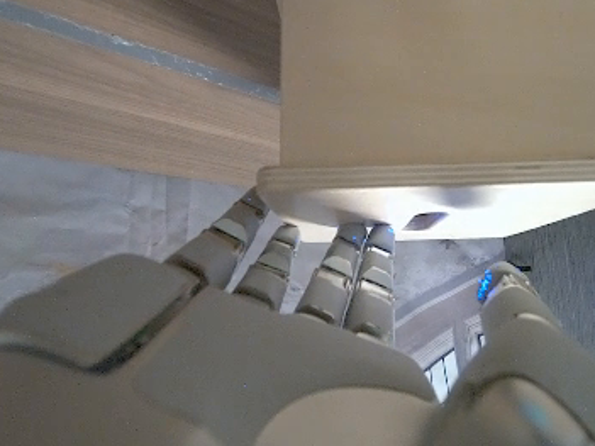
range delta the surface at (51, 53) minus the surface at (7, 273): -21.1 centimetres
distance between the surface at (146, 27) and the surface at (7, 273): 40.0 centimetres
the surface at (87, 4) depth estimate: 25.4 centimetres
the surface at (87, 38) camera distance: 28.7 centimetres
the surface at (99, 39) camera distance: 28.8 centimetres
